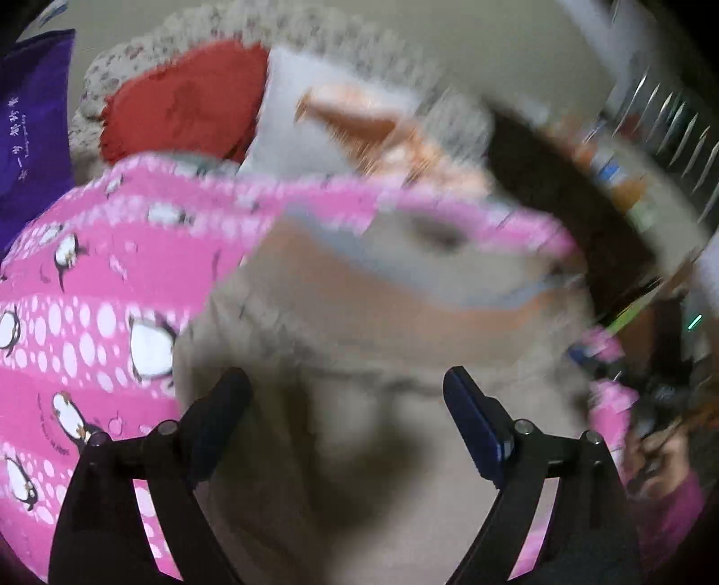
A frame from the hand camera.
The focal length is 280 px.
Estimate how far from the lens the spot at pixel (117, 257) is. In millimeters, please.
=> The camera is 160mm from the spot at pixel (117, 257).
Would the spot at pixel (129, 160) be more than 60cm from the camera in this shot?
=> No.
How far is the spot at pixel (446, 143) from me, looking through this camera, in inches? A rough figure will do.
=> Around 29in.
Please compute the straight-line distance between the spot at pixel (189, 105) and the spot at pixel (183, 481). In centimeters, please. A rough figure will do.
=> Close to 63cm.
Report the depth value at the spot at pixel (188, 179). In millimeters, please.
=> Roughly 296mm.
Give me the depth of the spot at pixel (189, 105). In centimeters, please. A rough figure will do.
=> The depth is 40cm.
